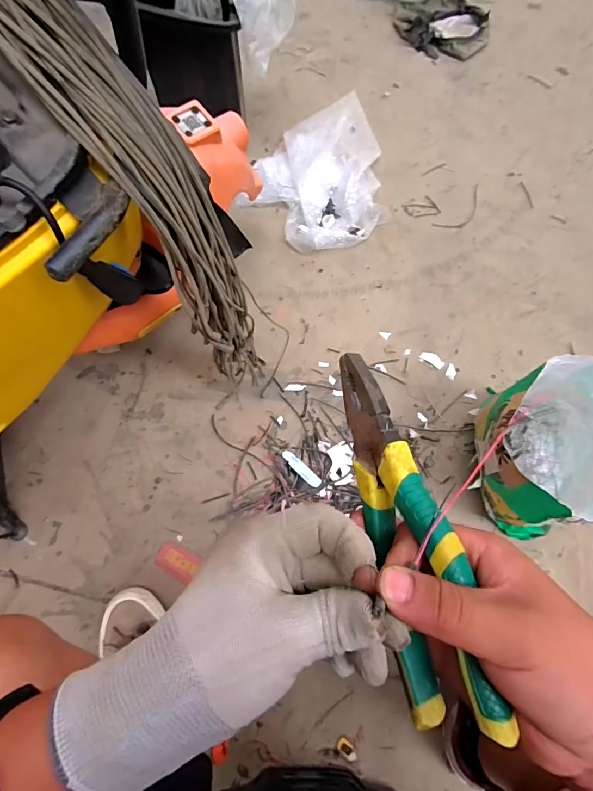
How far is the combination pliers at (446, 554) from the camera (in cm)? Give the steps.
Edges: (342, 356), (443, 718)
Real size across the view: about 20.6 cm
Size in pixels = sqrt((443 - 342)^2 + (718 - 356)^2) = 376 px
Focal length: about 400 px
Distance = focal length * real size / size in pixels = 400 * 20.6 / 376 = 21.9 cm
